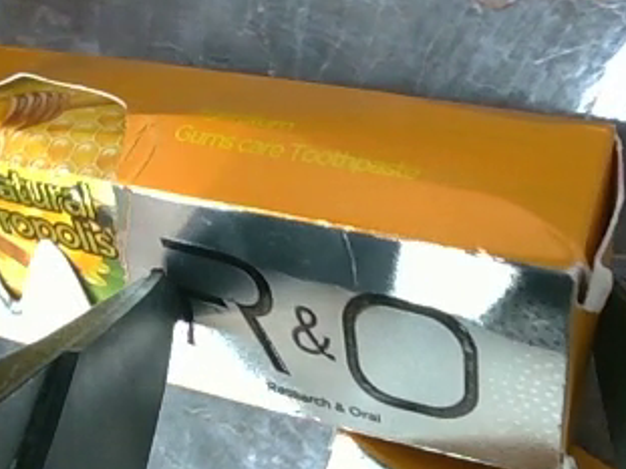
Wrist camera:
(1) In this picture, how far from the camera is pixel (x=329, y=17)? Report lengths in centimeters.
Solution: Somewhere near 19.0 cm.
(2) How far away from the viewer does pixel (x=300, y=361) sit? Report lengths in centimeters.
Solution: Depth: 14.5 cm.
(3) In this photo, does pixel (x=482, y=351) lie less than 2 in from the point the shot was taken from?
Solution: Nope
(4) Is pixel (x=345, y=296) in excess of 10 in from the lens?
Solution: Nope
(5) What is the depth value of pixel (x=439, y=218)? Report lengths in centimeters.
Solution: The camera is 11.8 cm from pixel (x=439, y=218).
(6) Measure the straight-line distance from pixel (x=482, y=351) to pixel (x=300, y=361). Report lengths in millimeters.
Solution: 37 mm
